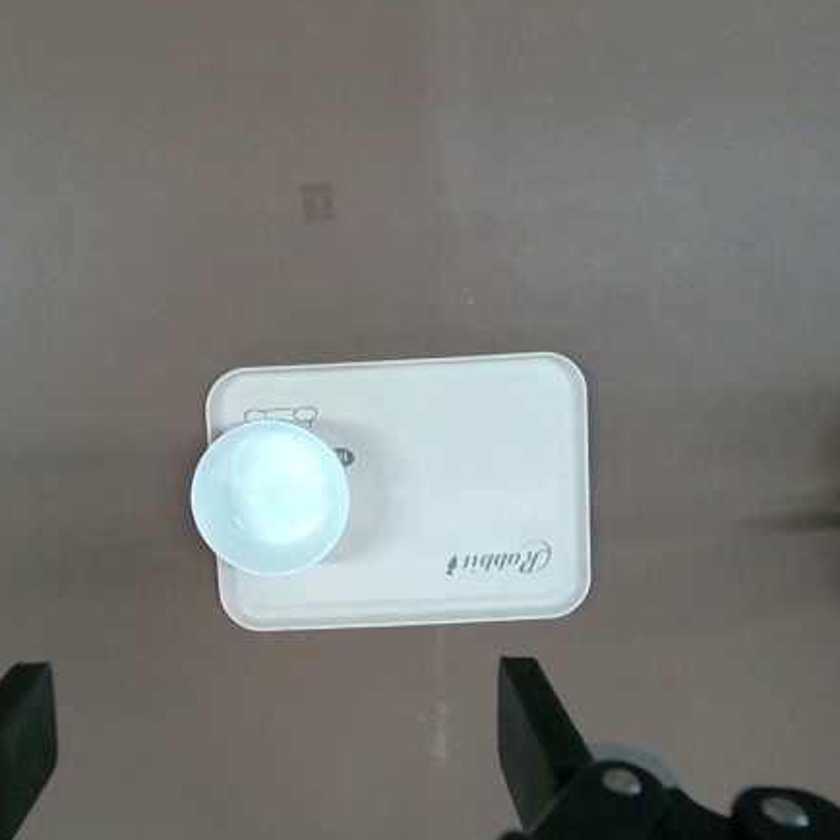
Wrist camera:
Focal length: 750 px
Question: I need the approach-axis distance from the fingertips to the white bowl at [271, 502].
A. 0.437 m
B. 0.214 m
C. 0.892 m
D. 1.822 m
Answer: A.

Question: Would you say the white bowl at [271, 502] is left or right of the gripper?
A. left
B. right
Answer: A.

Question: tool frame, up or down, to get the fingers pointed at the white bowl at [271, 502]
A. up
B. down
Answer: B.

